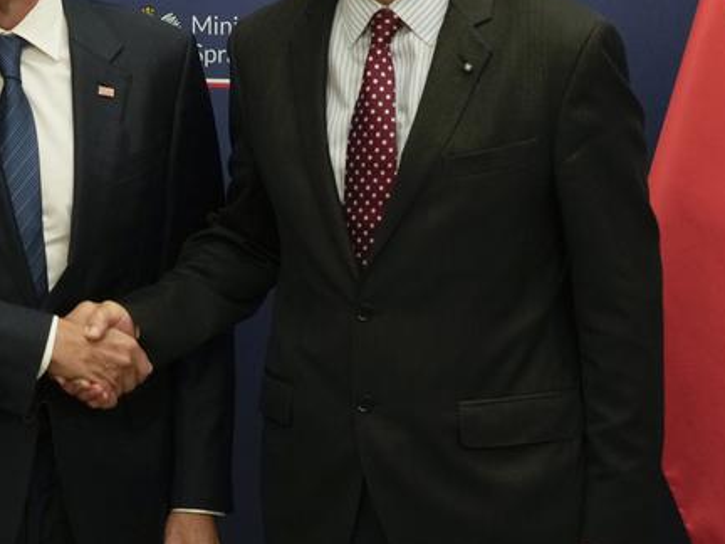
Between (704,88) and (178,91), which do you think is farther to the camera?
(704,88)

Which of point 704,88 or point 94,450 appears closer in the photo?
point 94,450

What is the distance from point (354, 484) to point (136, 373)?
0.33 m

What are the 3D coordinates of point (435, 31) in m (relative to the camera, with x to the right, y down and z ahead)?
(0.09, -0.31, 1.88)

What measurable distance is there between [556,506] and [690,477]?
28.1 inches

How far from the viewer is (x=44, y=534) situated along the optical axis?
203cm

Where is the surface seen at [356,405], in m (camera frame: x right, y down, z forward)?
(-0.01, 0.17, 1.90)

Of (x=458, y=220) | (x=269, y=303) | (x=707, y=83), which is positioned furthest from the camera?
(x=269, y=303)

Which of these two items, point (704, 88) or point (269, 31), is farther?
point (704, 88)

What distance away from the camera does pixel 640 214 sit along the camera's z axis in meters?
1.87

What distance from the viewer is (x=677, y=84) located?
8.21ft

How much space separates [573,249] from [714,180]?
710mm

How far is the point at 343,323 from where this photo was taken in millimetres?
1896

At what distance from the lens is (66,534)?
6.68 feet

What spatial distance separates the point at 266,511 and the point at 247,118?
21.7 inches

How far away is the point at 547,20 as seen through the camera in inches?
72.5

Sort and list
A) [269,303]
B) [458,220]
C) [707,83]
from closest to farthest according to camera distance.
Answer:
1. [458,220]
2. [707,83]
3. [269,303]

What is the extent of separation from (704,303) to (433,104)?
88cm

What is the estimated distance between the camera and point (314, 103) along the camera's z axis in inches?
75.0

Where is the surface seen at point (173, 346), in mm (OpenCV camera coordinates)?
(-260, 103, 1989)

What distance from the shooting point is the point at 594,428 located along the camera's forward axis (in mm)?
1912

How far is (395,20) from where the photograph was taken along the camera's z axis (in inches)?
74.0

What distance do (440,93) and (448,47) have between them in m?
0.06
